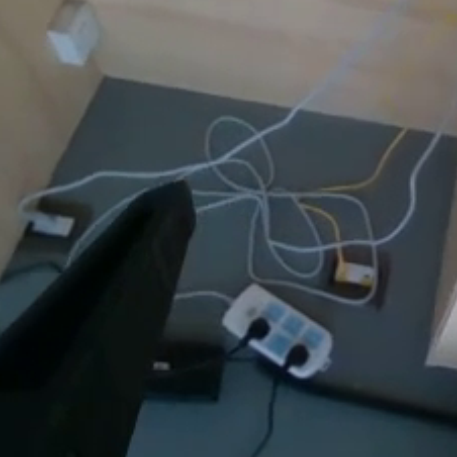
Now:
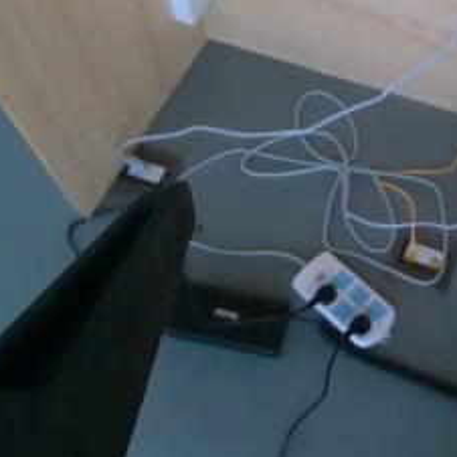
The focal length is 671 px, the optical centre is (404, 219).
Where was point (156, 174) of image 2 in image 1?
[65, 227]
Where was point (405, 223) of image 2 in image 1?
[331, 243]
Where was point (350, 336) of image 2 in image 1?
[289, 369]
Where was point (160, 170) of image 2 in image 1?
[69, 222]
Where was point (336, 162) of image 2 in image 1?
[253, 189]
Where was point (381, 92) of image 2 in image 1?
[290, 110]
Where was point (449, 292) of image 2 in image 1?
[384, 308]
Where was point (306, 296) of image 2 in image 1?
[238, 334]
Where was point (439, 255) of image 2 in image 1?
[370, 271]
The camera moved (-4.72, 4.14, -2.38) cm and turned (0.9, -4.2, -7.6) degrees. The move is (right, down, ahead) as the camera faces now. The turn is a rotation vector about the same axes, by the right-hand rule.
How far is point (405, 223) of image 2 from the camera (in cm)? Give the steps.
In image 1: (331, 243)
Lens distortion: small
With the camera's turn undone = (331, 243) rotated by (-0.9, 4.2, 7.6) degrees = (377, 247)
Shift in x = 377 - 405 = -28 px
Pixels from centre = 377 - 404 = -27 px
Depth = (focal length · move right - pixels from centre · move ahead) / shift = (671 · (-4.72) - (-27) · (-2.38)) / (-28) = (-3167.12 - 64.26) / (-28) = -3231.38 / (-28) = 115.4 cm
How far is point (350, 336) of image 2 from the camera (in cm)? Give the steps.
In image 1: (289, 369)
Lens distortion: small
With the camera's turn undone = (289, 369) rotated by (-0.9, 4.2, 7.6) degrees = (319, 365)
Shift in x = 319 - 350 = -31 px
Pixels from centre = 319 - 404 = -85 px
Depth = (focal length · move right - pixels from centre · move ahead) / shift = (671 · (-4.72) - (-85) · (-2.38)) / (-31) = (-3167.12 - 202.3) / (-31) = -3369.42 / (-31) = 108.7 cm
